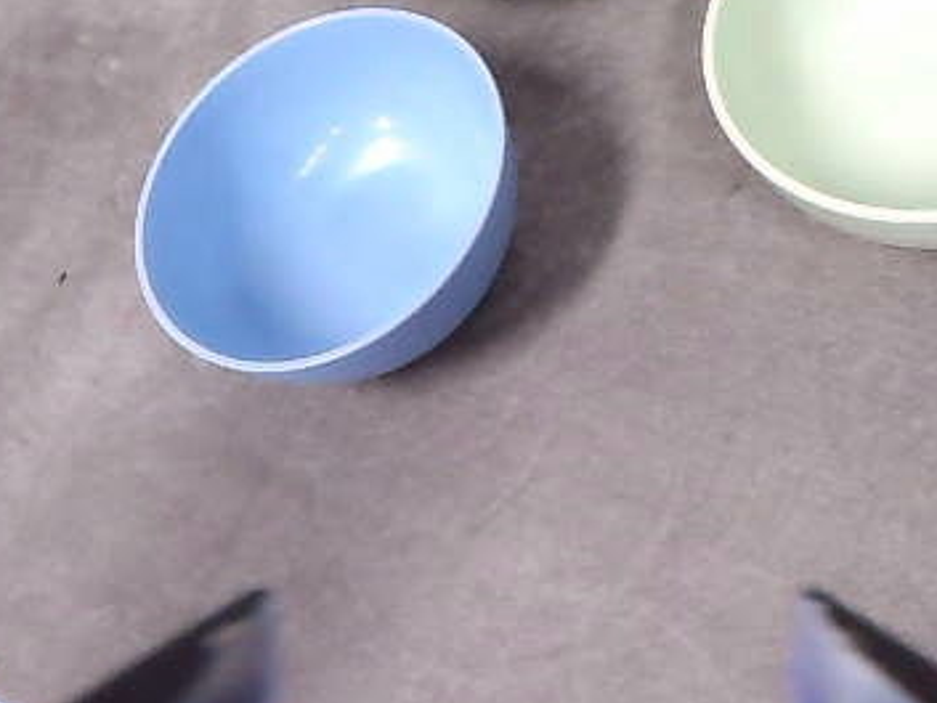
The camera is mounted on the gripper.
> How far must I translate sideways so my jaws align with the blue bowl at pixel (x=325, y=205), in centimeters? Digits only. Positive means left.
8.0
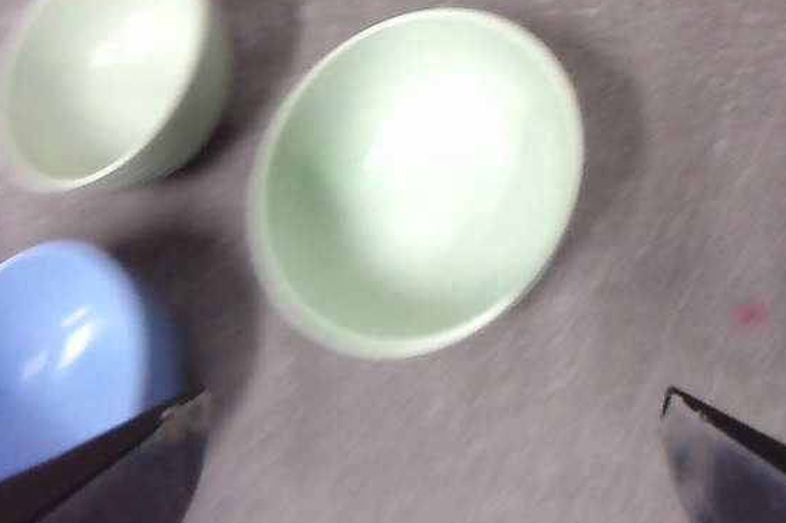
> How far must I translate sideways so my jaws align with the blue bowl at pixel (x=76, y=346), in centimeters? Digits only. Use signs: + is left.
19.6
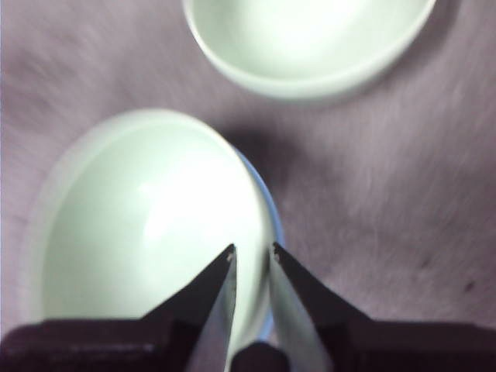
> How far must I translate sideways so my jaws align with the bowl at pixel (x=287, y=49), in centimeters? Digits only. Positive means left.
-2.3
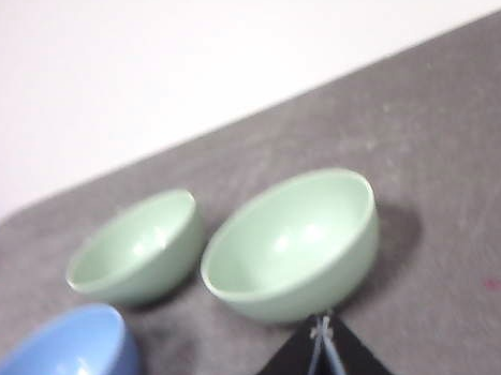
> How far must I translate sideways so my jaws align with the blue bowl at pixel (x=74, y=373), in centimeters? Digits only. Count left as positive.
20.2
